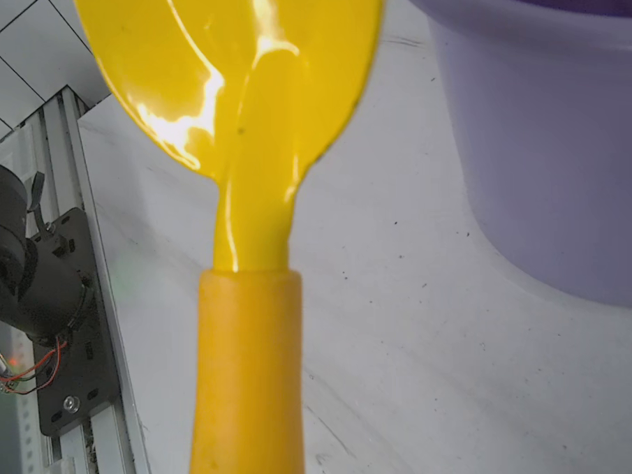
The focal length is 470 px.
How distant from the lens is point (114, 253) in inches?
15.78

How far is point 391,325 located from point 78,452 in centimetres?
24.1

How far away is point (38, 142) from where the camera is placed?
525 mm

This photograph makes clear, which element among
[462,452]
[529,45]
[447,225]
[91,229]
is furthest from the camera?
[91,229]

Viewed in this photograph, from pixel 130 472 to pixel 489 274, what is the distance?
0.261m

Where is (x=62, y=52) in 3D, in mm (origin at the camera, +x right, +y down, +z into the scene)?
(-297, -200, 528)

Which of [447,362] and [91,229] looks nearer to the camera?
[447,362]

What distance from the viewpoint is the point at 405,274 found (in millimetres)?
307

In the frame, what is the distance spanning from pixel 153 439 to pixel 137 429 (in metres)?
0.017

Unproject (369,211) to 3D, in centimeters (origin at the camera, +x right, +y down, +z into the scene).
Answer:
(3.4, -1.5, 33.8)

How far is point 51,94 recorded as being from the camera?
54.9cm

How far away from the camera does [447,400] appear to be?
26.3 centimetres

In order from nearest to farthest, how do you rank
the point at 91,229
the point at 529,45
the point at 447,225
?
the point at 529,45, the point at 447,225, the point at 91,229

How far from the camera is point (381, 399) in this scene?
273 millimetres

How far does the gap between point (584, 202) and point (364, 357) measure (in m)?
0.141

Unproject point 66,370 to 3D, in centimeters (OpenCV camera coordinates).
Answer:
(-20.0, 9.9, 34.2)

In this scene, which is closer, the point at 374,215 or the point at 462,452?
the point at 462,452

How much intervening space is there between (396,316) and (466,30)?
17.9 cm

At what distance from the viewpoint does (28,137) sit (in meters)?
0.539

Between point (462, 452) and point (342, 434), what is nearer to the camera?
point (462, 452)

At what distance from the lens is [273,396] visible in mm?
74

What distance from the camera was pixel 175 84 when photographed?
98 millimetres
